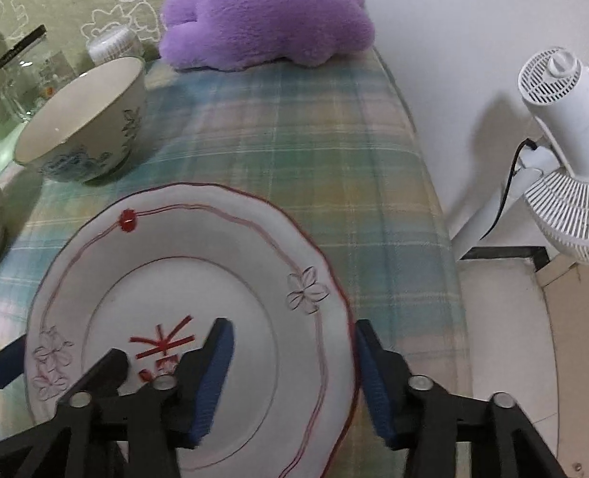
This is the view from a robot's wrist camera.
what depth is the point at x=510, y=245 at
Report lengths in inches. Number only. 32.5
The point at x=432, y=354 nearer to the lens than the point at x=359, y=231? Yes
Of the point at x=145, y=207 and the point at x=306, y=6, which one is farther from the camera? point at x=306, y=6
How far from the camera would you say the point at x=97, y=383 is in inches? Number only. 3.7
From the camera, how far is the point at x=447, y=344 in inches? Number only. 5.1
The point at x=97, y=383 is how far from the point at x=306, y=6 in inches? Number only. 12.6
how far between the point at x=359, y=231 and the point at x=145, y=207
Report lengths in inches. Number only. 4.7
